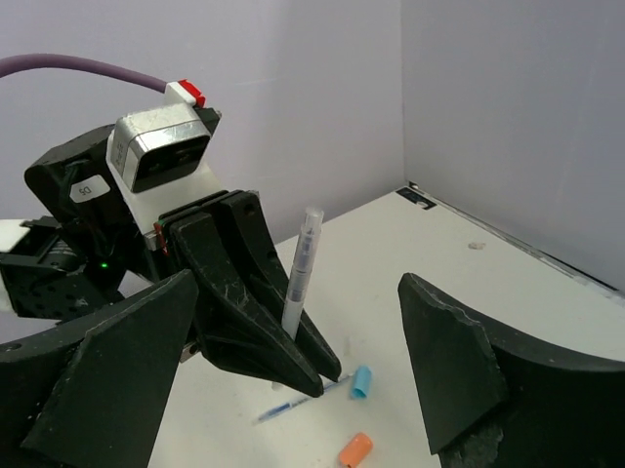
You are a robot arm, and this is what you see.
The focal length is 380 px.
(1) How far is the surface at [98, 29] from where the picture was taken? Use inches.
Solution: About 21.7 inches from the camera.
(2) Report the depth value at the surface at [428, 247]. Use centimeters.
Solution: It's about 74.9 centimeters away.
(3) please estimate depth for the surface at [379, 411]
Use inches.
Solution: Estimated at 19.8 inches.
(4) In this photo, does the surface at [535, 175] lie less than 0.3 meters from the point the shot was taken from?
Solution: No
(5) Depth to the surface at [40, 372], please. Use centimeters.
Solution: 6.6 centimeters.
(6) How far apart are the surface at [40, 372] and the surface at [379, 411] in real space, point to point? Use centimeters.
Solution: Just about 50.2 centimeters.
